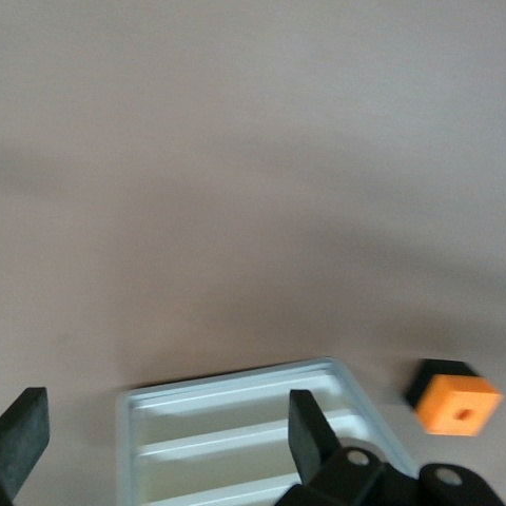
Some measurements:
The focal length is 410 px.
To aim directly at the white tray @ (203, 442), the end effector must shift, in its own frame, down.
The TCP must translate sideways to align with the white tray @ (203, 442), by 2.1 centimetres to the right.
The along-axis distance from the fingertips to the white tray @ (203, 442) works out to 27.8 centimetres.
